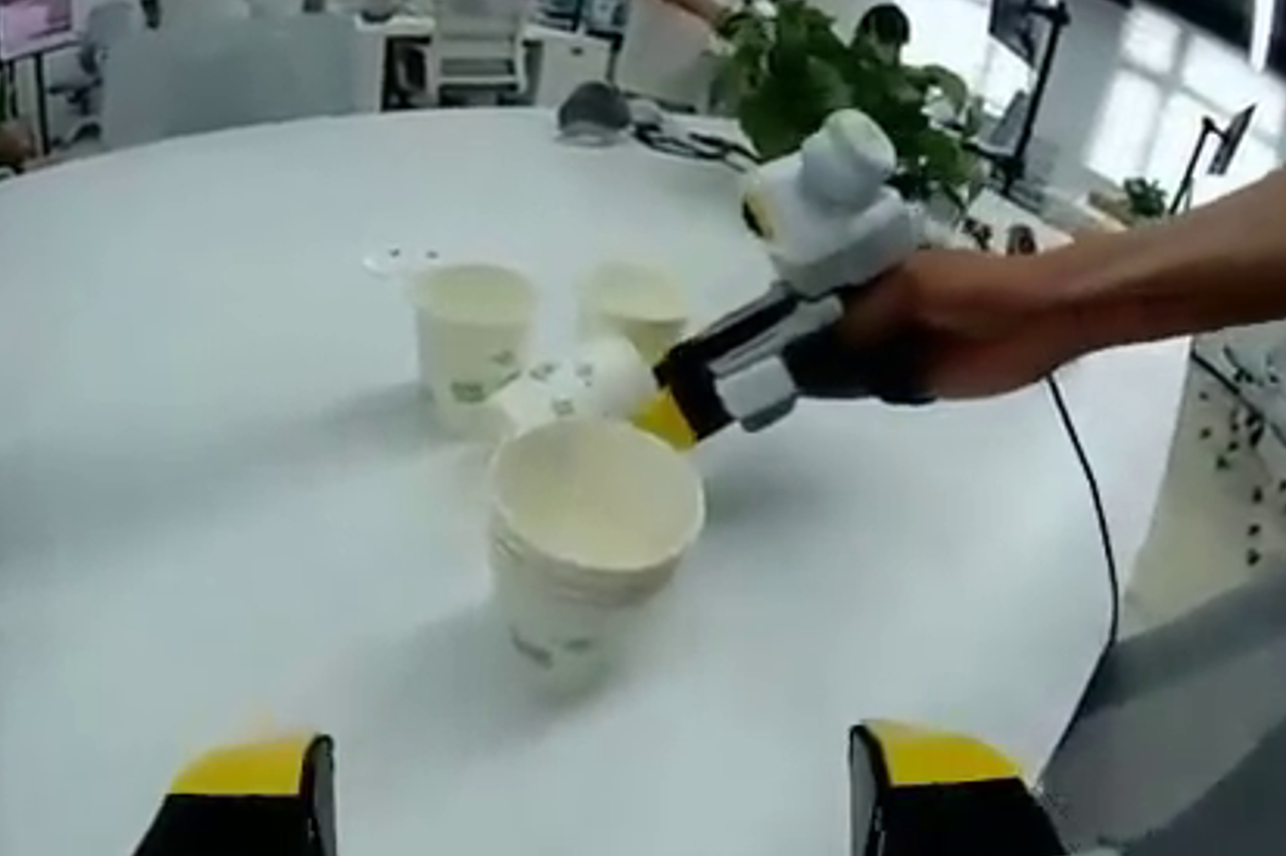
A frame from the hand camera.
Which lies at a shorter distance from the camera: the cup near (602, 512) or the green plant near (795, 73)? The nearer one is the cup.
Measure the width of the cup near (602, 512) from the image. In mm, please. Around 67 millimetres, I'd say.
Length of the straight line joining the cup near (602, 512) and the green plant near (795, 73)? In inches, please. Roughly 28.2 inches in a straight line.
